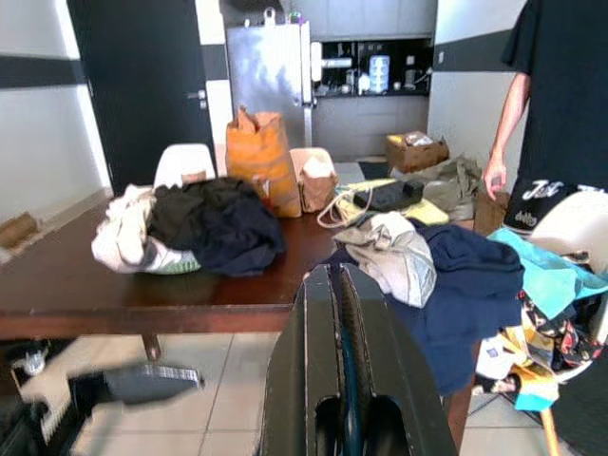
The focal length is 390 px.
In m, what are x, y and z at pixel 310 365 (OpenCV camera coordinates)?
(0.001, 0.026, 0.069)

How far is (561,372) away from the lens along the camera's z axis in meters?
0.782

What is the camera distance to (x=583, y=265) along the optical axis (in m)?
0.844

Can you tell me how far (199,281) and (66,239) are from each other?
1.488 feet

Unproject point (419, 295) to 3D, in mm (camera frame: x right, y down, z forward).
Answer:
(186, 114, 600)

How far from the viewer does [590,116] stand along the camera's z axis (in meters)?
0.973

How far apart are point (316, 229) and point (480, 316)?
462mm

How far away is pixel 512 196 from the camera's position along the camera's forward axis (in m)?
1.136

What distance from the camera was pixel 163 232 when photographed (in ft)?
2.293

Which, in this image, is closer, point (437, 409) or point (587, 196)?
point (437, 409)

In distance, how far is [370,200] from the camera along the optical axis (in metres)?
0.935

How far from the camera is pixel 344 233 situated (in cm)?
77.3

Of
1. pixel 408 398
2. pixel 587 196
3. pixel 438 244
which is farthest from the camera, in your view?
pixel 587 196

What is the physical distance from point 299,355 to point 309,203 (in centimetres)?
99.1

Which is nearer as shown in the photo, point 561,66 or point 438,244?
point 438,244

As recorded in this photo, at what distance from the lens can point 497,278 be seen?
631 millimetres

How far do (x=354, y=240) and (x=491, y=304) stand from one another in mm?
260

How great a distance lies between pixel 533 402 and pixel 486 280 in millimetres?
367

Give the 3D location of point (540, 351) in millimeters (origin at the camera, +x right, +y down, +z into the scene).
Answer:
(492, 264, 776)

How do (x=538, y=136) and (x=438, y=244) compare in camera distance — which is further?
(x=538, y=136)

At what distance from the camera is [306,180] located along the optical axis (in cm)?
105.1

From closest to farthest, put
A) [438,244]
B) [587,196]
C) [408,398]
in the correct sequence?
[408,398] < [438,244] < [587,196]

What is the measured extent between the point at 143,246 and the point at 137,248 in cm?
1.5
